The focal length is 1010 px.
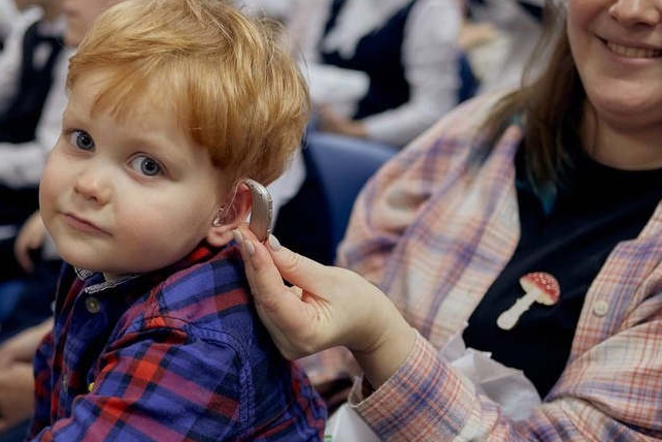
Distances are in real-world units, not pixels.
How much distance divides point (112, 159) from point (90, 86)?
2.8 inches

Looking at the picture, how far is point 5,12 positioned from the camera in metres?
4.13

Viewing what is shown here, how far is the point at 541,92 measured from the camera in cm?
148

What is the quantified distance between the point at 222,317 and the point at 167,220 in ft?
0.34

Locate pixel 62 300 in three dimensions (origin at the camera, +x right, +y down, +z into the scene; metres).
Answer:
(-0.31, 0.09, 1.13)

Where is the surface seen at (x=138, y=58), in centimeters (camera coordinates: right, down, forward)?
(-18, -15, 91)

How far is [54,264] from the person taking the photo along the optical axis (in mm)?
2119

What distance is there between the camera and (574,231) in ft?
4.43

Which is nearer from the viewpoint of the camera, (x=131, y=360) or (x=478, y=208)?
(x=131, y=360)

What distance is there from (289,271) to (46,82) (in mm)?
1973

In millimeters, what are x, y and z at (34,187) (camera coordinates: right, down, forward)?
(-788, -89, 2639)

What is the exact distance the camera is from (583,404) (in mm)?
1165

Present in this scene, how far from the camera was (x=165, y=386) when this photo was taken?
2.82 ft

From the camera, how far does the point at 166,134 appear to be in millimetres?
906

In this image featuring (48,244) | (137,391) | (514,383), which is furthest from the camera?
(48,244)

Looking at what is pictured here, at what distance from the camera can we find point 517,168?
148 centimetres

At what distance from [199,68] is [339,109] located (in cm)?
233

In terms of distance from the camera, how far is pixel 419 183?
5.16 ft

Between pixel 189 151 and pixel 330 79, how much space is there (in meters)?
2.18

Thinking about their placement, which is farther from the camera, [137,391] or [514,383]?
[514,383]

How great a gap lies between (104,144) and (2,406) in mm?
878

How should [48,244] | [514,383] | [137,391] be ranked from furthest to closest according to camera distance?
[48,244] → [514,383] → [137,391]
